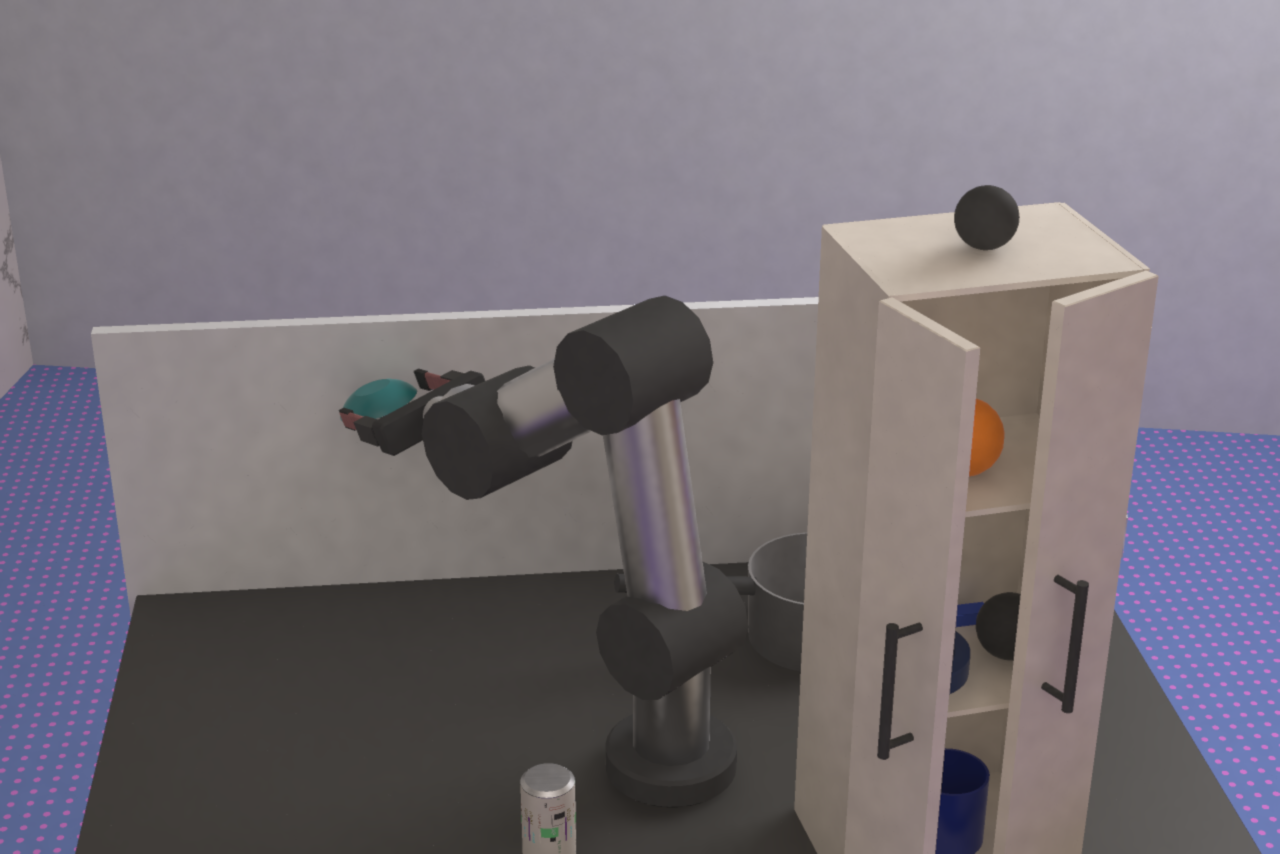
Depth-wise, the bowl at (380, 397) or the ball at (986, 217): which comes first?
ball

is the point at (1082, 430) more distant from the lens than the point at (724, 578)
No.

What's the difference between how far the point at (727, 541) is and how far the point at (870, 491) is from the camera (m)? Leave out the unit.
0.81

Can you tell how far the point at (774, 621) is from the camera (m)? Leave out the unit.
2.26

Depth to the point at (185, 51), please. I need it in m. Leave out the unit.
4.49

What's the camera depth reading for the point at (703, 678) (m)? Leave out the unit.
2.02

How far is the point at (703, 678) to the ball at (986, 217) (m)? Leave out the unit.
0.62

